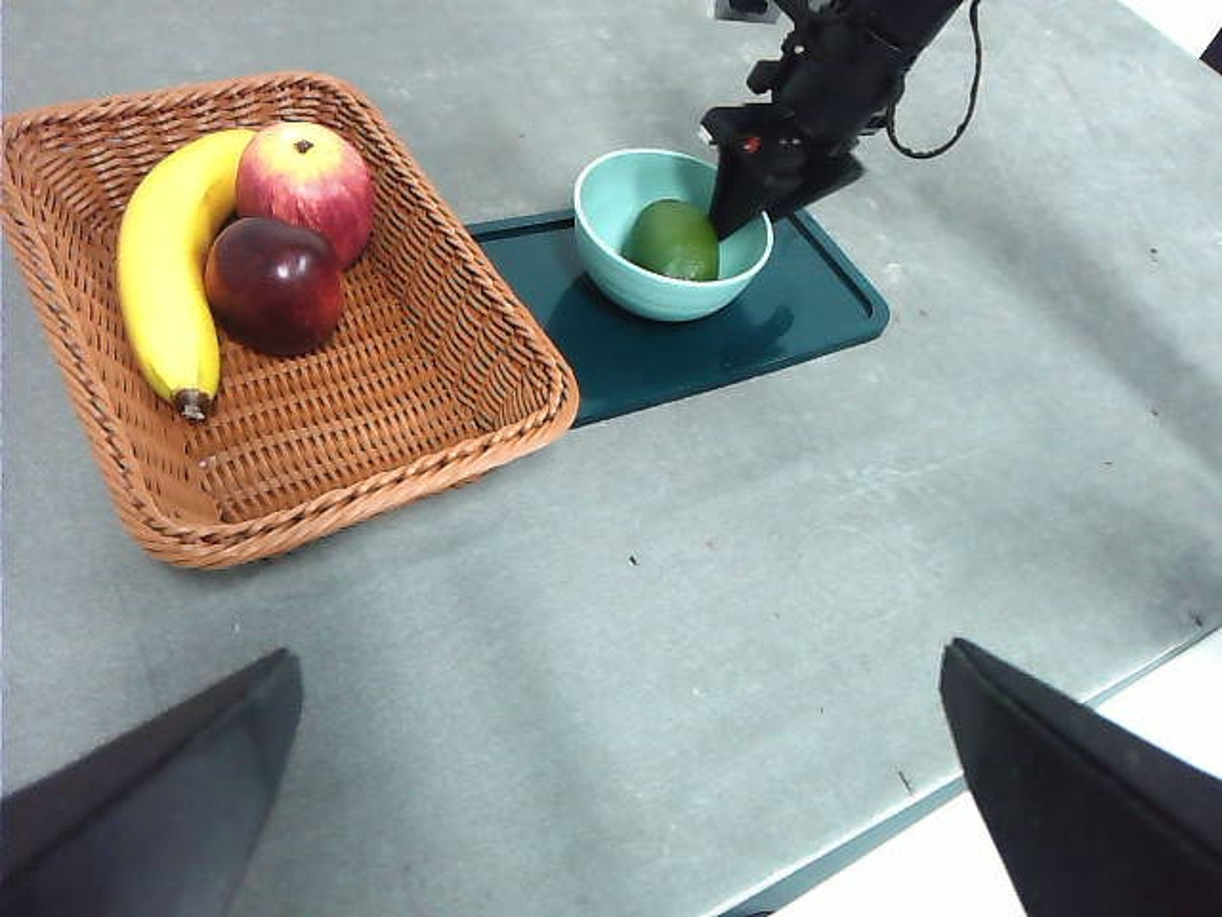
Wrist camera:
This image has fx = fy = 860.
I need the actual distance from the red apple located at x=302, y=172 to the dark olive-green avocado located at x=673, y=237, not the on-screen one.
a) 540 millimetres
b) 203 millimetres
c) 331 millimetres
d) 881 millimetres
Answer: b
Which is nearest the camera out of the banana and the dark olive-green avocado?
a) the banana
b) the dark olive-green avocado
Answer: a
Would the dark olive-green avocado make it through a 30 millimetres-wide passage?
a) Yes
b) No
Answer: b
